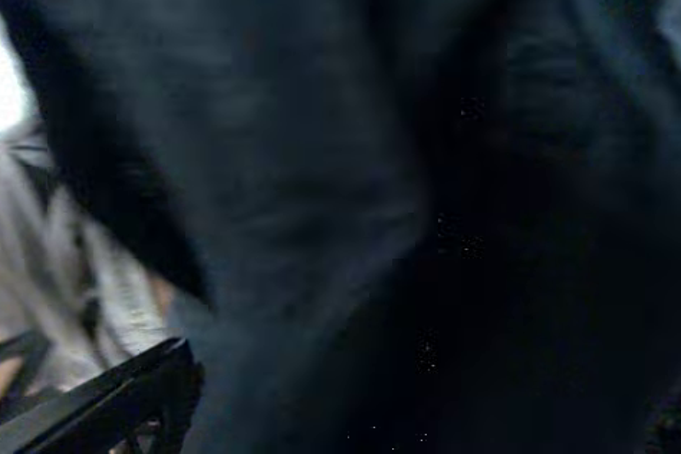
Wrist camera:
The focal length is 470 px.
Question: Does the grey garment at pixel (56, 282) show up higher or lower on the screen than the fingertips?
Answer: Higher.

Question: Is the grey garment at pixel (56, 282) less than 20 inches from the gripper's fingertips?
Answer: Yes.

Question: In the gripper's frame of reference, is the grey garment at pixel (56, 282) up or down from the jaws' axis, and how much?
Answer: 4.5 inches down.

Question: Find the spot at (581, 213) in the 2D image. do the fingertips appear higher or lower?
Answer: Lower.

